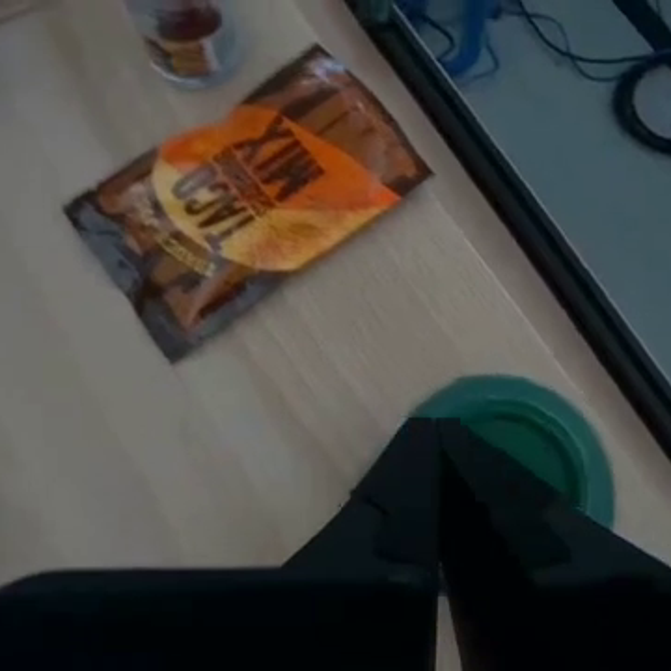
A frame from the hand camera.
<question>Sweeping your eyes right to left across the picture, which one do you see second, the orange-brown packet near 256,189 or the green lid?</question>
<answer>the orange-brown packet</answer>
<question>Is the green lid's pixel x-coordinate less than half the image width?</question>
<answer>no</answer>
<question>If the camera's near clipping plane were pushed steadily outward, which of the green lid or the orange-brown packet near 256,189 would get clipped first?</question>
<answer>the green lid</answer>
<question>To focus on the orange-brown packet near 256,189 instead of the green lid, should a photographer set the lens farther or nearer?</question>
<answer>farther</answer>
